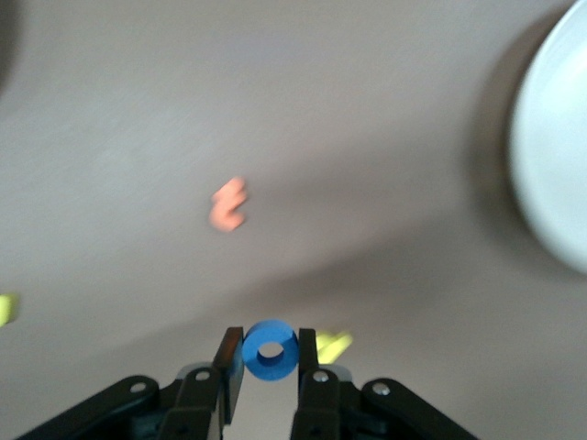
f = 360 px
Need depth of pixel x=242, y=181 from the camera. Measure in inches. 9.3 inches
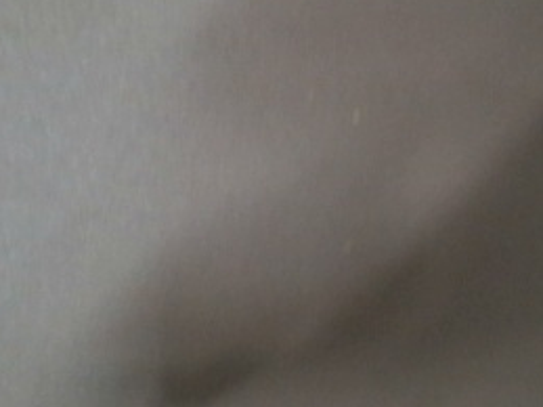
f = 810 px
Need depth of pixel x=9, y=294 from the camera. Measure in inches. 7.2 inches
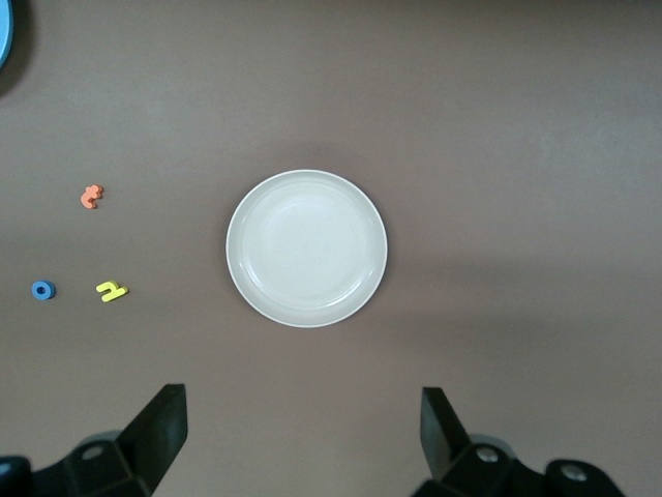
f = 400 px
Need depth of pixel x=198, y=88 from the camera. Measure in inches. 18.9 inches
